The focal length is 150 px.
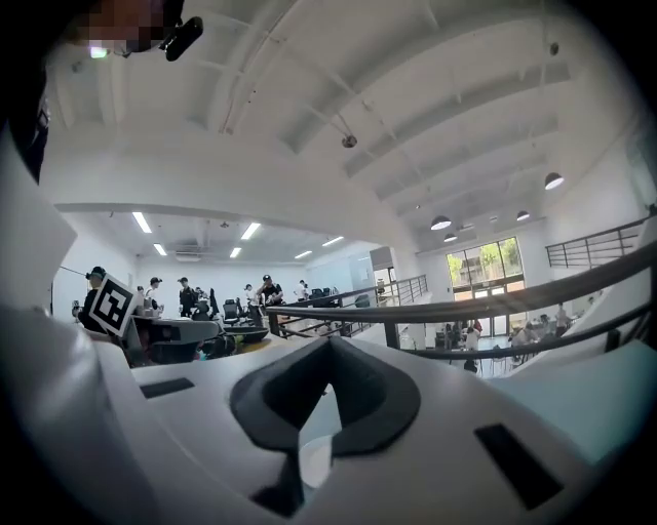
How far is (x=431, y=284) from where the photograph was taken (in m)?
5.709

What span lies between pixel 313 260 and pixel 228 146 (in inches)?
197.59

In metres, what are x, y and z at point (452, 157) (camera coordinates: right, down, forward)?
(2.887, -2.507, 2.745)

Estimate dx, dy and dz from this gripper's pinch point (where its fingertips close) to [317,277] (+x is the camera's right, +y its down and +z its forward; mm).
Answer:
(-545, 568, 5999)

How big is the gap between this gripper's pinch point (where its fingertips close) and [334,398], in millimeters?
556

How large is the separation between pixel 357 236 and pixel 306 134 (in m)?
2.176

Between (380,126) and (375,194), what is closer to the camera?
(380,126)

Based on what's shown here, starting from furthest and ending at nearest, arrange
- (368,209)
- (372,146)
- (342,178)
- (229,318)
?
1. (229,318)
2. (368,209)
3. (342,178)
4. (372,146)

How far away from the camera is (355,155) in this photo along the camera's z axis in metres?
2.874

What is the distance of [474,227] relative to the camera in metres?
4.217

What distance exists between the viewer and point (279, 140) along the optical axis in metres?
2.207

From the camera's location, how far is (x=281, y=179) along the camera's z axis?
2.153 meters

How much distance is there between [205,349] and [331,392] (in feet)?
2.752

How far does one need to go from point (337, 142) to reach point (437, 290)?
20.550 feet

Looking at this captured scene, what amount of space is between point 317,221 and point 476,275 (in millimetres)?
6197

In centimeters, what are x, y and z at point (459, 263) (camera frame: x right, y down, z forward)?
(489.8, 4.9, 498.8)

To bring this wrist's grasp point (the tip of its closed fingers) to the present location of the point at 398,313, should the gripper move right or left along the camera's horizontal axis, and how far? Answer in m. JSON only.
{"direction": "right", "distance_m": 0.321}

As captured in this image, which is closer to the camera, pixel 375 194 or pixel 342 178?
pixel 342 178

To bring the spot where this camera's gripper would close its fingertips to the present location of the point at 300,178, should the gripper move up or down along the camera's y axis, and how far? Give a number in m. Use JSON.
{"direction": "up", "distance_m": 1.451}

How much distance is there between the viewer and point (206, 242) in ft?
15.963

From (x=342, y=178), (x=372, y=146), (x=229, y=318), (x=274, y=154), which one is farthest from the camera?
(x=229, y=318)

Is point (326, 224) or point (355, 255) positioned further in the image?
point (355, 255)

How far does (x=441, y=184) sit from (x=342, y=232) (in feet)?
10.837

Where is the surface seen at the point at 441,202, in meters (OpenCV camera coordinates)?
(3.460, -1.864, 4.113)

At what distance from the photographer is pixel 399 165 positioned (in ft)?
10.314

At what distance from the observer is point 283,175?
7.177ft

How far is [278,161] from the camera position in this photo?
84.91 inches
